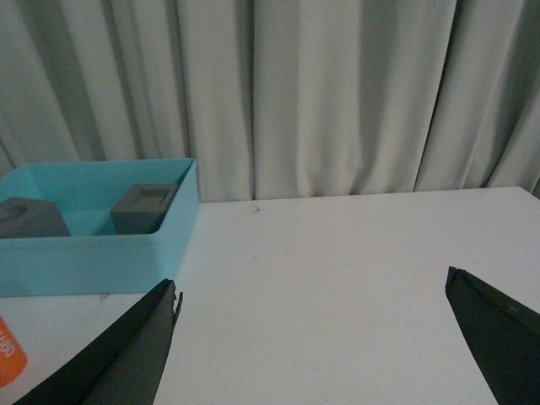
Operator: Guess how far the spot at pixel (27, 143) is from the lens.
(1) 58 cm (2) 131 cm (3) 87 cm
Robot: 1
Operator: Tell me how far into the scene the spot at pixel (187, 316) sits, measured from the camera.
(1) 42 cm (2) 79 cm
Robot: 1
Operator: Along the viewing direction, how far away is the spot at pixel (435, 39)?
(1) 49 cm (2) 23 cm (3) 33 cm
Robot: 1
